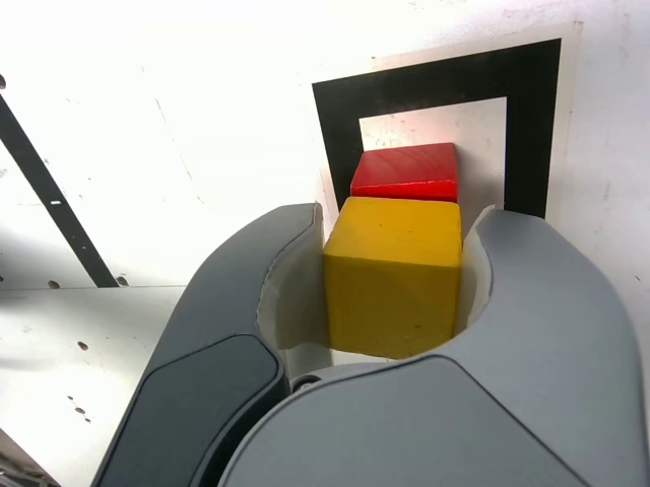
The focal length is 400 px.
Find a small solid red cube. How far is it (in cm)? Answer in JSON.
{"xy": [416, 171], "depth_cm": 15.6}
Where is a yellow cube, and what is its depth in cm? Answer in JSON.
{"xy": [391, 254], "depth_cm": 11.5}
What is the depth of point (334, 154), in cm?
18.9
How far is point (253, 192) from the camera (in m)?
0.210
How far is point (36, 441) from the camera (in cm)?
47.7
